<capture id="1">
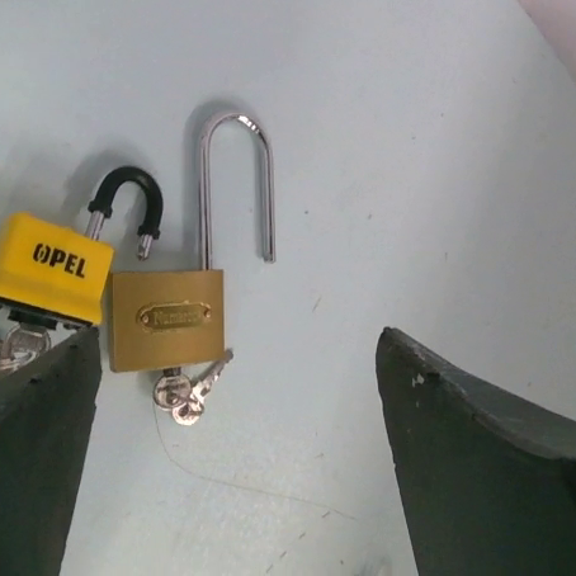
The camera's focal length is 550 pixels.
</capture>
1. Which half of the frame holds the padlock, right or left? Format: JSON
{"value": "left"}
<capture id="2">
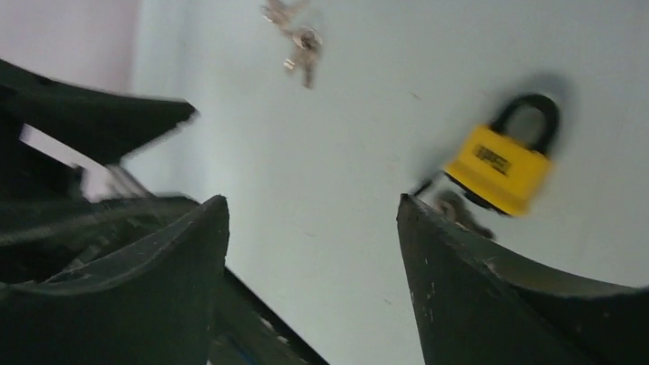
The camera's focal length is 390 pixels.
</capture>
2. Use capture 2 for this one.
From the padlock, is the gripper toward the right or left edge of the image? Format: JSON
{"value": "left"}
